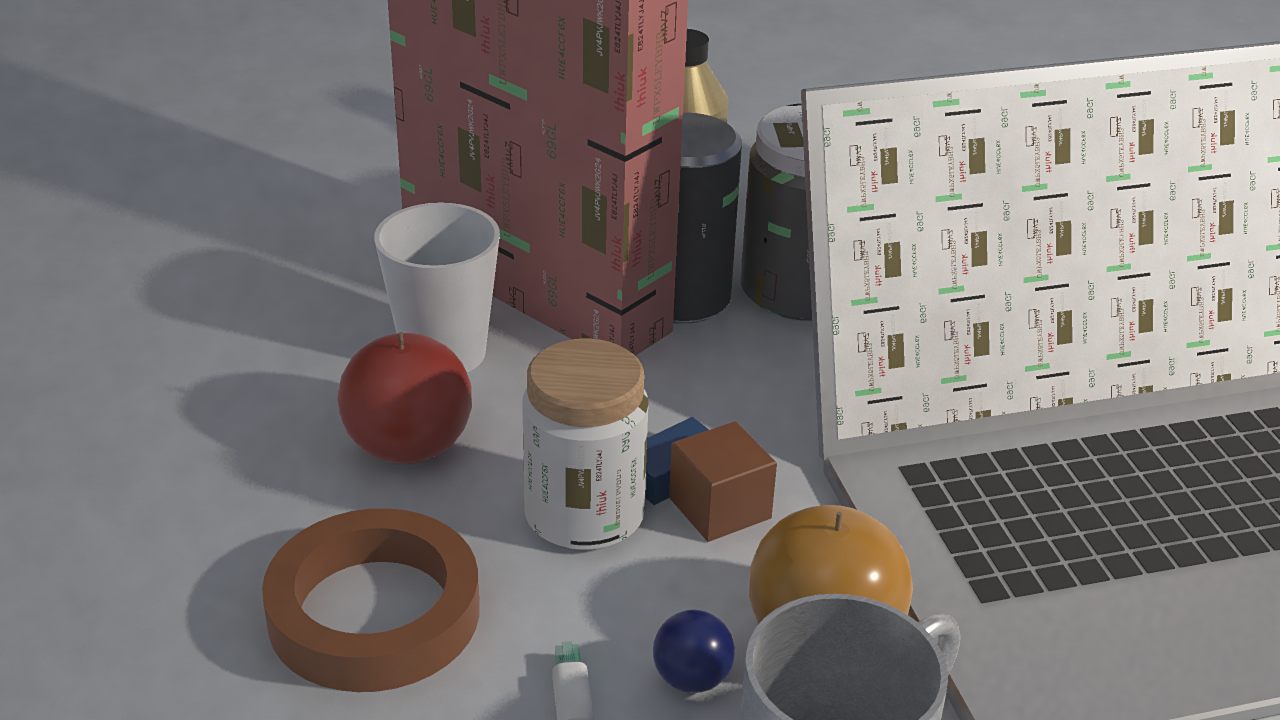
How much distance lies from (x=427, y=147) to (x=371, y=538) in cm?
30.0

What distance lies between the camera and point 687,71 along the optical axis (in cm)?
105.8

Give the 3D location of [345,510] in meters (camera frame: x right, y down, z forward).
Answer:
(-0.162, 0.083, 0.889)

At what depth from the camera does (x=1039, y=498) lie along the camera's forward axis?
35.16 inches

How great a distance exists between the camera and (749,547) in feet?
2.87

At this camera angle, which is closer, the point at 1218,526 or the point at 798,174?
the point at 1218,526

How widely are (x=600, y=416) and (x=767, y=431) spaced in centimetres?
17.3

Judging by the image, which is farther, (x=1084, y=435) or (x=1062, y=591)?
(x=1084, y=435)

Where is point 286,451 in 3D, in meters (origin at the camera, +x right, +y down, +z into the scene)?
(-0.203, 0.053, 0.929)

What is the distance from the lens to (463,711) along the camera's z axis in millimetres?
775

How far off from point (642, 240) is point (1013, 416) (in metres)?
0.24

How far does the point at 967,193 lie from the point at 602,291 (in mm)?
227

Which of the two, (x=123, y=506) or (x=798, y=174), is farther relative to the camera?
(x=798, y=174)

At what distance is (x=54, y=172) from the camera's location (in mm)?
1180

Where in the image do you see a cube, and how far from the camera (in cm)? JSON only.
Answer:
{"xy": [722, 480], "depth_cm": 85.5}

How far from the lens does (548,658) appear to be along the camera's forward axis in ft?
2.64

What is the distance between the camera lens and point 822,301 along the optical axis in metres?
0.90

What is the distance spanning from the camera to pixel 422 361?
88.9 cm
